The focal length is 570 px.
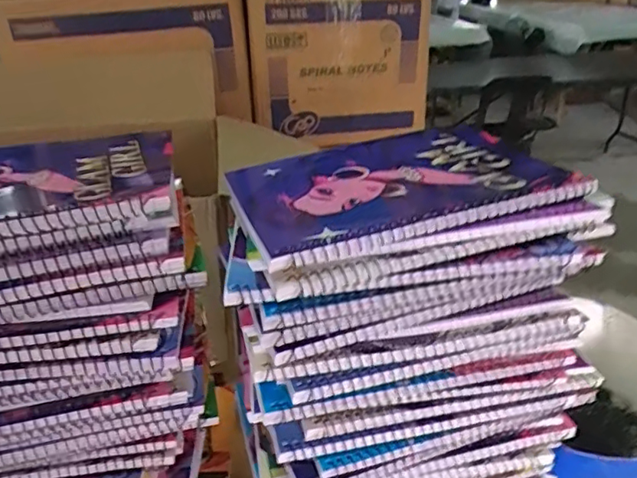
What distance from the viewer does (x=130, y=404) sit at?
34.3 centimetres

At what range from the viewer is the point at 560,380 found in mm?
355

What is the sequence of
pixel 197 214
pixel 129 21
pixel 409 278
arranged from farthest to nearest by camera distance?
pixel 129 21 > pixel 197 214 > pixel 409 278

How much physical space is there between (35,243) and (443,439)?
10.56 inches

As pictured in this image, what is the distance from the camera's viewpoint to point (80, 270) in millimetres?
303

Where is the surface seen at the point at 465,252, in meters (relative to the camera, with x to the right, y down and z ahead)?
(0.079, 0.007, 0.304)

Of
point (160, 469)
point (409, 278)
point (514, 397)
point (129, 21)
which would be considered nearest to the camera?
point (409, 278)

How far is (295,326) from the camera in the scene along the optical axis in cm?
30.2

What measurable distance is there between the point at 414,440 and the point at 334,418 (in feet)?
0.174

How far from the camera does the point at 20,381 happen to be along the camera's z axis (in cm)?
32.2

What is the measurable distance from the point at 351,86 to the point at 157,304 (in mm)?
950

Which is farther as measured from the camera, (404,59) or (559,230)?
(404,59)

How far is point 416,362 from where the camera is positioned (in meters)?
0.328

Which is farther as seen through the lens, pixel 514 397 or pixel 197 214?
pixel 197 214

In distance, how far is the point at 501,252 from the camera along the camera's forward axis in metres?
0.310

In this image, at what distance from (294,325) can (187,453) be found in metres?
0.187

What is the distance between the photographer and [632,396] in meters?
0.681

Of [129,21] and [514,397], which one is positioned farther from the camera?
[129,21]

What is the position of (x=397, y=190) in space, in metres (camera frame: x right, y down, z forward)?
(0.049, -0.030, 0.351)

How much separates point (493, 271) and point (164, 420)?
227 mm

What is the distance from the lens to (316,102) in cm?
118.8

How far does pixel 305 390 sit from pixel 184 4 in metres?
0.913

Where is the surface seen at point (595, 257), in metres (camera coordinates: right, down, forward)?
(0.156, 0.011, 0.320)
